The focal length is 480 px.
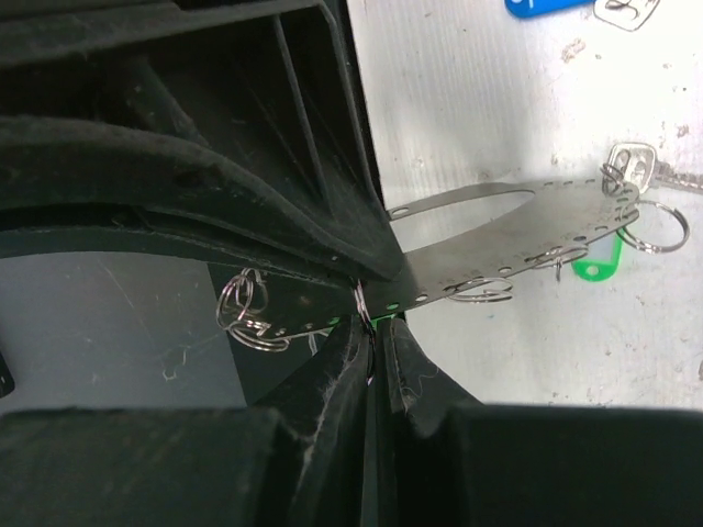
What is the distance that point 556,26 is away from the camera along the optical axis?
218 millimetres

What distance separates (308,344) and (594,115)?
21.8 centimetres

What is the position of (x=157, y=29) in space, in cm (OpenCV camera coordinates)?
(-3.0, -3.7, 7.6)

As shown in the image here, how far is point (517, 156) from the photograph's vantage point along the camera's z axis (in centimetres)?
24.1

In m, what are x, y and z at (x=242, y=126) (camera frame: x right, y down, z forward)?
(-0.024, -0.031, 0.108)

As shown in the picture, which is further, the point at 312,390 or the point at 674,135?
the point at 674,135

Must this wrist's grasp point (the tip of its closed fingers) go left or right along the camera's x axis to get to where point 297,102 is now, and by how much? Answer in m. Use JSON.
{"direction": "left", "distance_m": 0.019}

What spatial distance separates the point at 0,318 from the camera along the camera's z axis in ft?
1.498

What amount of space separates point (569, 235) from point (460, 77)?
0.118 metres

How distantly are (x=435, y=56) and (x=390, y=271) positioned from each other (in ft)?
0.500

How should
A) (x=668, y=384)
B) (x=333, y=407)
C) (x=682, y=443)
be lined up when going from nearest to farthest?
(x=682, y=443)
(x=333, y=407)
(x=668, y=384)

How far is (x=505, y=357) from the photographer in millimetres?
274

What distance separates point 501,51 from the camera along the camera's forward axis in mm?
230

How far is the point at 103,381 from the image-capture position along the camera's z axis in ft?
1.389

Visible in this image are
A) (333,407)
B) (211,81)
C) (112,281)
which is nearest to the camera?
(333,407)

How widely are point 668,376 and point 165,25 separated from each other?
0.274m

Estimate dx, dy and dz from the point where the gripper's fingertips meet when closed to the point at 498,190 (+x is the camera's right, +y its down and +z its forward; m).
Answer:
(0.072, -0.057, 0.100)

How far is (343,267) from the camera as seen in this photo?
132 mm

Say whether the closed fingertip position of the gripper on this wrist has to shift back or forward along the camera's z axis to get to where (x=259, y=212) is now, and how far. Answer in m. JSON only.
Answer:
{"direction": "back", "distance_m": 0.048}

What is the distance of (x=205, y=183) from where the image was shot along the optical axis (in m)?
0.087

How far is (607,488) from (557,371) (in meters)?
0.259

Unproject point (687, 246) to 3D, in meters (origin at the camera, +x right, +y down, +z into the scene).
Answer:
(0.164, -0.008, 0.221)

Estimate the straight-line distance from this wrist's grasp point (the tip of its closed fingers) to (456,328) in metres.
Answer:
0.145

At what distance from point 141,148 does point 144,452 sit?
50mm

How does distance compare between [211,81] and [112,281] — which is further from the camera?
[112,281]

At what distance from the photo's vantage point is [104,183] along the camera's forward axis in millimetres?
74
